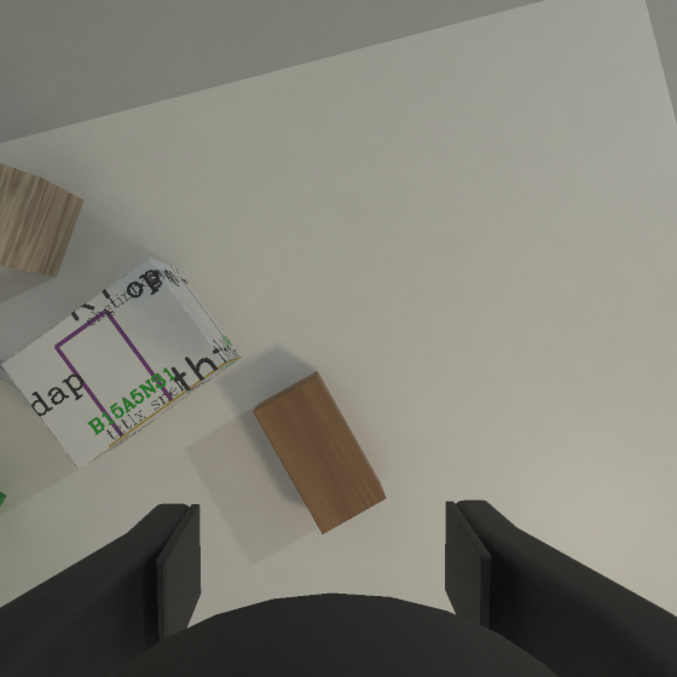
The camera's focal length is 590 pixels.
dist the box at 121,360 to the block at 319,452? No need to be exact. 9 cm
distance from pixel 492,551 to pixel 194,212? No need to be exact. 22 cm
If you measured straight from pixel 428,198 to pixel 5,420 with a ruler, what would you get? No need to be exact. 23 cm
